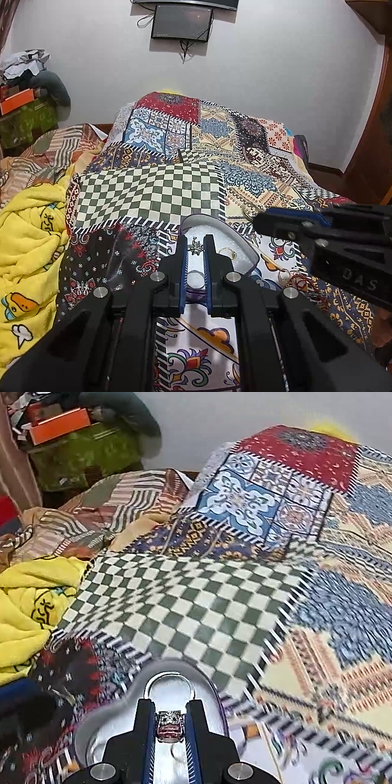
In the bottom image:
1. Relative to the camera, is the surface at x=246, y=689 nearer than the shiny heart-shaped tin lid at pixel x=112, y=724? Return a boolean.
False
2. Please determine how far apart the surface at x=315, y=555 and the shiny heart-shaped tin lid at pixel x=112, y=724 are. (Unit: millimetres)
The straight-line distance between the surface at x=315, y=555 and the shiny heart-shaped tin lid at pixel x=112, y=724 is 313mm.
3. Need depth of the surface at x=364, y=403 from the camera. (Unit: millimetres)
Relative to the camera, the surface at x=364, y=403 sits at a depth of 997mm.
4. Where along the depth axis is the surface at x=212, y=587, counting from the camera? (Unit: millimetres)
In camera coordinates, the surface at x=212, y=587 has a depth of 283mm.
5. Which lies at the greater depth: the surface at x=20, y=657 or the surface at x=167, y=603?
Given the surface at x=20, y=657 and the surface at x=167, y=603, the farther one from the lens is the surface at x=20, y=657.
